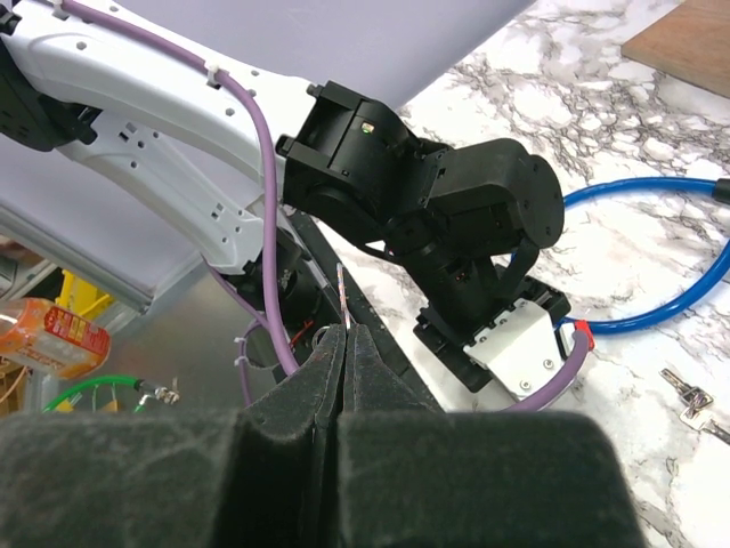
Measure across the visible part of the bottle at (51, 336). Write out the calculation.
Actual size ≈ 10.8 cm
Endpoints: (39, 371), (62, 308)
Size in the image = √((62 − 39)² + (371 − 308)²) = 67 px
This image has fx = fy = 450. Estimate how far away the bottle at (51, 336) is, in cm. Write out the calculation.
Depth = focal length × actual size ÷ size in the image = 450 × 10.8 ÷ 67 = 72.5 cm
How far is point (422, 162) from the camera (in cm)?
29.0
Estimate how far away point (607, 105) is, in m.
0.56
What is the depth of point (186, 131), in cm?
28.2
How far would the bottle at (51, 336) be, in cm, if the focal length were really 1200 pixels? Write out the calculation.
Depth = focal length × actual size ÷ size in the image = 1200 × 10.8 ÷ 67 = 193.4 cm
